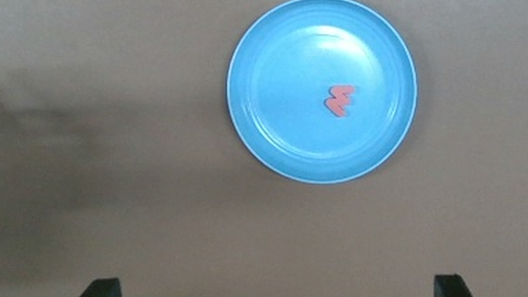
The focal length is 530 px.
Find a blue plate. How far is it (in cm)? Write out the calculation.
Location: (286, 69)
Opposite edges: (226, 89), (416, 89)
Span in pixels = 416 - 226 = 190 px
Physical span ~ 19.8 cm
Depth = focal length * physical span / span in pixels = 530 * 19.8 / 190 = 55.2 cm
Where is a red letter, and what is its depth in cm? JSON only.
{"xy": [342, 100], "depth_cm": 56.6}
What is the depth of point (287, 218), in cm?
59.3
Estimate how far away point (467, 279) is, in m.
0.590
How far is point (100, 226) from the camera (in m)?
0.606
